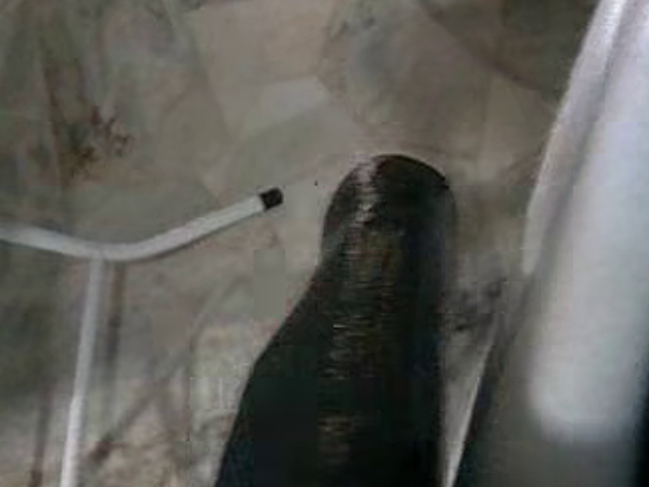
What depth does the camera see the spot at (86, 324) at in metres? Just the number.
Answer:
0.97
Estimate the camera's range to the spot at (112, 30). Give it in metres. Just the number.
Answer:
1.49
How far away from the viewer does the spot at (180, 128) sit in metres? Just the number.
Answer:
1.26
